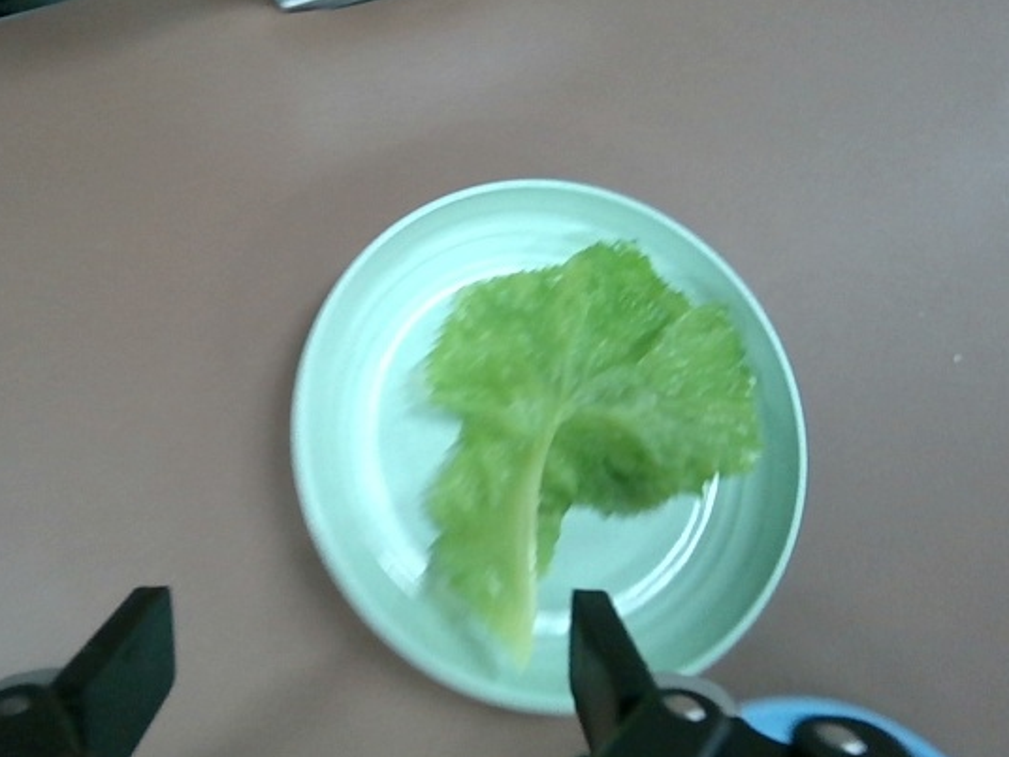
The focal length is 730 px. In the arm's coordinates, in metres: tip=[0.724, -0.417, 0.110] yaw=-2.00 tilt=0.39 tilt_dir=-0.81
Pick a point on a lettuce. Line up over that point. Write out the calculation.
Lettuce: at (601, 390)
Spot straight below the gripper: (345, 609)
Error right in the image: about 0.096 m
Error up in the image: about 0.078 m
Image right, in the arm's axes = (cos(yaw), sin(yaw)) = (cos(-2.00), sin(-2.00)) = (-0.416, -0.909)
Image up, in the arm's axes = (-sin(yaw), cos(yaw)) = (0.909, -0.416)
Move = error right * image right + error up * image up = 0.096 * (-0.416, -0.909) + 0.078 * (0.909, -0.416) = (0.031, -0.120) m
Goal = tip + move = (0.724, -0.417) + (0.031, -0.120) = (0.755, -0.537) m
Distance to move = sqrt(0.031^2 + (-0.120)^2) = 0.124 m
Lined up before the move (within 0.02 m)? 0.124 >= 0.02, so no
